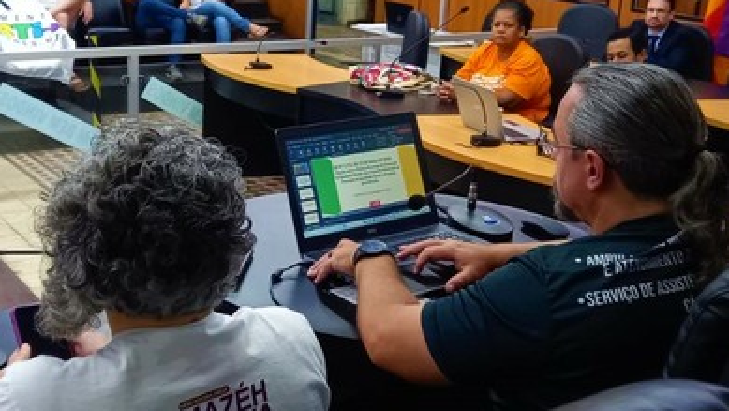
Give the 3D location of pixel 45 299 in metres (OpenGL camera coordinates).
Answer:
(-0.39, -0.12, -1.22)

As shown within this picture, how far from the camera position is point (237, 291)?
6.95ft

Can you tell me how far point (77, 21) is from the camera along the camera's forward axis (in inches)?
283

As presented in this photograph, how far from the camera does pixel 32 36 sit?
636 centimetres

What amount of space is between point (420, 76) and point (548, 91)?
64 centimetres

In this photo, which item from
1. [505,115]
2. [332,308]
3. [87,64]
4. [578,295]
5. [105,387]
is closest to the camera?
[105,387]

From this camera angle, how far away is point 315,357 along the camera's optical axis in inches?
50.6

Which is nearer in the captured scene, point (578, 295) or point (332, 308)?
point (578, 295)

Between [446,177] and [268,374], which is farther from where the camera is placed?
[446,177]

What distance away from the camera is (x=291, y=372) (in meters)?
1.23

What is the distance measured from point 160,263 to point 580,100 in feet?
2.90

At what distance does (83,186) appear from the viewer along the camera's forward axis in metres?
1.16

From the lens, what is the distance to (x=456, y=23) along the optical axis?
867 centimetres

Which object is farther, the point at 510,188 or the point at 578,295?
the point at 510,188

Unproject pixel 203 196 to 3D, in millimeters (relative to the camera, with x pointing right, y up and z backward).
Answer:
(-189, 11, -1172)

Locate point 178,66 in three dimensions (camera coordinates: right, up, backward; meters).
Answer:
(-1.01, 0.76, -5.43)

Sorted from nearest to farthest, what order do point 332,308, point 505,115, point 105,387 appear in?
point 105,387 < point 332,308 < point 505,115

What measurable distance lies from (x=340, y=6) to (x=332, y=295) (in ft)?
26.8

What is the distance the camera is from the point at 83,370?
3.58 feet

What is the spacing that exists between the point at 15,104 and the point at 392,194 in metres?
3.26

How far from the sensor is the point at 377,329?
5.87ft

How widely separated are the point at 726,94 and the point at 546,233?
11.2 feet

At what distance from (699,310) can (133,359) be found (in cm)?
64
